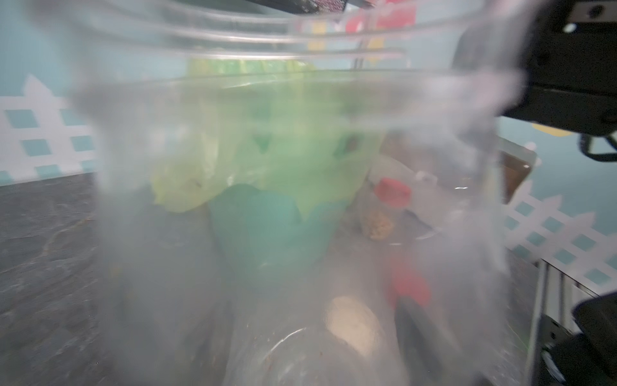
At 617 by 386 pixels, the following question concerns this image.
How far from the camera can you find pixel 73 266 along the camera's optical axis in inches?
11.51

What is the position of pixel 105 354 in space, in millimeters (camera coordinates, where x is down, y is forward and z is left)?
(170, 234, 225)

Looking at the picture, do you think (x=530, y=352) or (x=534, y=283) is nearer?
(x=530, y=352)

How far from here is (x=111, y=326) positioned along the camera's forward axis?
9.92 inches

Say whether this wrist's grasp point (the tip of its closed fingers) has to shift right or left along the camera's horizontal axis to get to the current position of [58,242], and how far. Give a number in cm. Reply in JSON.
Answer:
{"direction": "left", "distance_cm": 36.7}

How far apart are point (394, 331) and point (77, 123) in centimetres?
60.4

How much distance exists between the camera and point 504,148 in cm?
47.4

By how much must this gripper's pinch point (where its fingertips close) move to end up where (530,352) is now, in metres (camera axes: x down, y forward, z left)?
(0.205, 0.259, -0.361)

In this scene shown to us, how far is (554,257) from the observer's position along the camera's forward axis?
1.774 feet

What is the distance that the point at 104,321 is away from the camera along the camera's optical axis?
0.834 ft

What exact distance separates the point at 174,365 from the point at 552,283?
754 millimetres

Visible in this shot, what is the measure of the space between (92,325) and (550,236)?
90.2 centimetres

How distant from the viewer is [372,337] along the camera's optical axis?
293 millimetres

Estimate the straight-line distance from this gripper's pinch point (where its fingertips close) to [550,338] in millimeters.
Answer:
529

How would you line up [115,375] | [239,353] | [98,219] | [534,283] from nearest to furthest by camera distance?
[239,353]
[115,375]
[98,219]
[534,283]

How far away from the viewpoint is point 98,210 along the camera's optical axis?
355 mm

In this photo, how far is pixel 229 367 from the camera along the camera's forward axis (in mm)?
81

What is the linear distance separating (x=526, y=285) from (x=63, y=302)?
2.622 feet

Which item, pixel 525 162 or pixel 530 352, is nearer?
pixel 530 352

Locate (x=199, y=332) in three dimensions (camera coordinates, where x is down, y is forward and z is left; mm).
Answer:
(168, 266, 139)

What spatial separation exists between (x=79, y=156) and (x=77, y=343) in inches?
14.32

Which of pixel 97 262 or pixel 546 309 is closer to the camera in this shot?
pixel 97 262

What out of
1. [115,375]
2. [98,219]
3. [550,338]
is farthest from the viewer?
[550,338]

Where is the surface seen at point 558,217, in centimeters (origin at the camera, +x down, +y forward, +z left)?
(6.9, 52.1, -59.9)

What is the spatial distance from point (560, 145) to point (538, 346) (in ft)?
1.353

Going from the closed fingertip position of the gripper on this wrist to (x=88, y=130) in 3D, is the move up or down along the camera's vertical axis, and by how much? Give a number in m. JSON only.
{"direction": "up", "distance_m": 0.155}

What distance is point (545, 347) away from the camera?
1.167 ft
